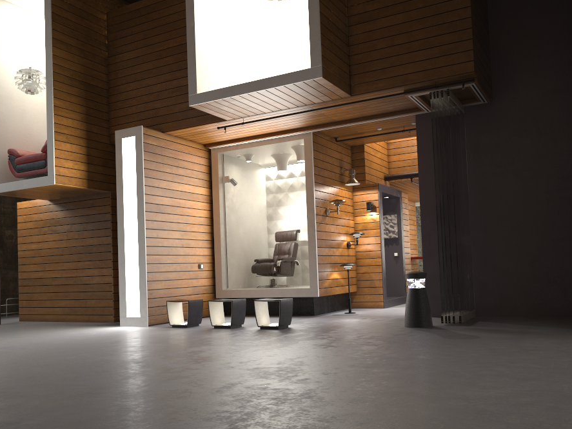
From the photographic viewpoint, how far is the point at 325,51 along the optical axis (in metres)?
7.13

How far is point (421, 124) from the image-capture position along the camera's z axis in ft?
28.6

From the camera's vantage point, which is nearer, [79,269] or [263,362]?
[263,362]

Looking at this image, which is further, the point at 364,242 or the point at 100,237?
the point at 364,242

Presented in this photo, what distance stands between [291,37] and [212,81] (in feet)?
5.75

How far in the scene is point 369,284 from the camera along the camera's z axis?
34.7 feet

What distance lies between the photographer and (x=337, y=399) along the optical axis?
10.9ft

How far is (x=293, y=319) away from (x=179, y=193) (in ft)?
9.27

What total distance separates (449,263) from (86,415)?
5.33 meters

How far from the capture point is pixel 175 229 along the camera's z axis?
368 inches

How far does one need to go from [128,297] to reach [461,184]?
5.20 meters

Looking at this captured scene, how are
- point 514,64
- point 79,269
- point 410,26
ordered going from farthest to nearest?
point 79,269 > point 514,64 > point 410,26

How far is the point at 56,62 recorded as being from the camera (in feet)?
29.5

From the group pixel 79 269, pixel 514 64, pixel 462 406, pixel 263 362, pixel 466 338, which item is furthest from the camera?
pixel 79 269

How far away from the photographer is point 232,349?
5.68 m

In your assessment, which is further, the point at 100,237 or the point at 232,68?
the point at 100,237

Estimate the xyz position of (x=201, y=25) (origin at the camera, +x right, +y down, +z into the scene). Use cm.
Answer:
(-117, -261, 805)

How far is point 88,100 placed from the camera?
9.50 m

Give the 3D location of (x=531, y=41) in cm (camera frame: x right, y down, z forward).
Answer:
(339, -238, 806)

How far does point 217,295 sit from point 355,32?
500cm

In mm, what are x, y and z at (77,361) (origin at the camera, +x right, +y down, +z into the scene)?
(-1940, 1368, 5237)

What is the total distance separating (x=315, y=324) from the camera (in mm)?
7967

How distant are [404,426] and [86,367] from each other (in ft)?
10.4
